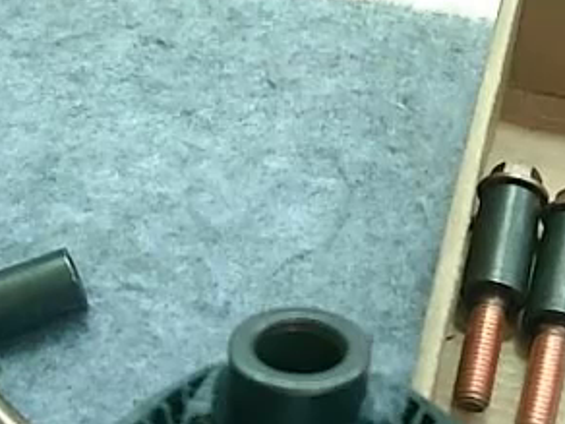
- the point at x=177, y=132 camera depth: 11.2 inches
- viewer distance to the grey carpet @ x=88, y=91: 11.7 inches
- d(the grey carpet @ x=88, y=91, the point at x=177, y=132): 1.4 inches
